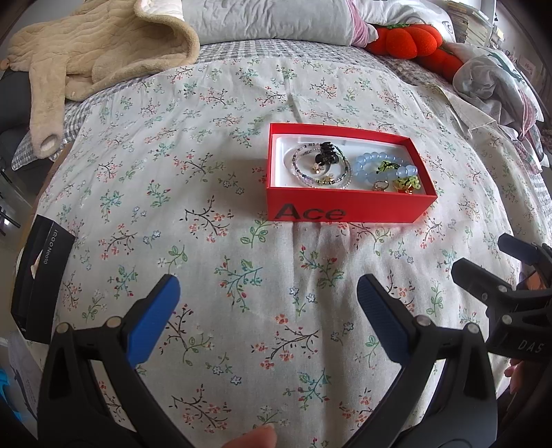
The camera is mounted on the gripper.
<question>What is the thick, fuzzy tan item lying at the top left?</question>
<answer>A fleecy garment, perhaps a jacket</answer>
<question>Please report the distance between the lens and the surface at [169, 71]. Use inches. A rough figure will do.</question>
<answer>14 inches.</answer>
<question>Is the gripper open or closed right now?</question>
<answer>The gripper is open, with its two fingers spread apart.</answer>
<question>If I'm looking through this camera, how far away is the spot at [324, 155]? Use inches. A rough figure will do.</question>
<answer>The camera is 8 inches from the spot at [324, 155].</answer>
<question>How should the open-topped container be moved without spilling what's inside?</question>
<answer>Keep it level and move it slowly.</answer>
